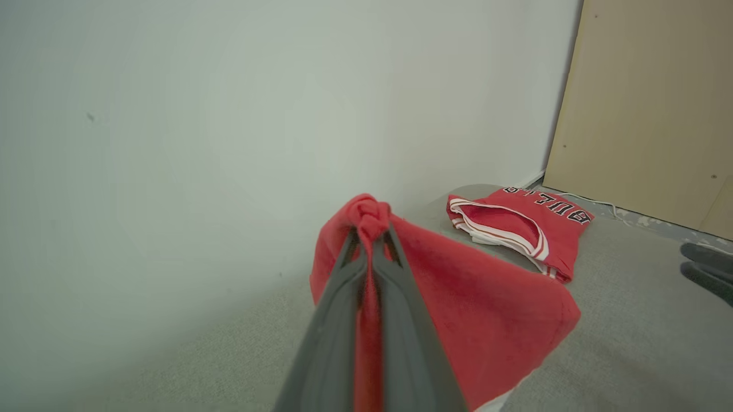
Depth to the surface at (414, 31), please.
54.2 cm
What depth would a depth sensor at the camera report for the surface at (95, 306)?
35.4 cm
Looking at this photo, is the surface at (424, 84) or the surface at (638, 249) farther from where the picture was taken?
the surface at (424, 84)
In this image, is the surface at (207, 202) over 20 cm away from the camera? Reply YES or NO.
YES
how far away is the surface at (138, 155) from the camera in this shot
33.9 cm
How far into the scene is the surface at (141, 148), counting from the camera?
33.9 cm
